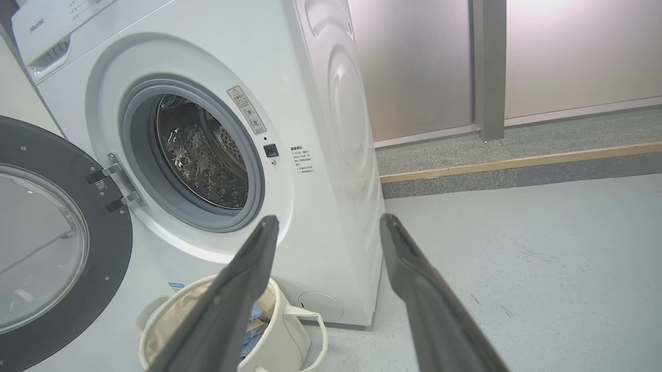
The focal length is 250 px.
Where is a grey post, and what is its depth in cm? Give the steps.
Pixel: (487, 67)
Endpoints: (473, 70), (505, 69)
Span in the image = √((505 − 473)² + (70 − 69)²) = 32 px
Actual span ≈ 12.5 cm
Distance from the camera = focal length × actual span ÷ span in the image = 250 × 12.5 ÷ 32 = 97.7 cm
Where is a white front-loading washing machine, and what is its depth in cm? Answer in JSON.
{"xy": [331, 155], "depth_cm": 44.2}
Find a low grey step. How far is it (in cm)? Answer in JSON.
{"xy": [465, 147], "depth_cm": 113.4}
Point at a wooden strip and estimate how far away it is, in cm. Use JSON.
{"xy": [517, 163], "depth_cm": 93.7}
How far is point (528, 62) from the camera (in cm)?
103.5
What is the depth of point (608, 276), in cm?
56.3
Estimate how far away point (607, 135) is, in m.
0.91
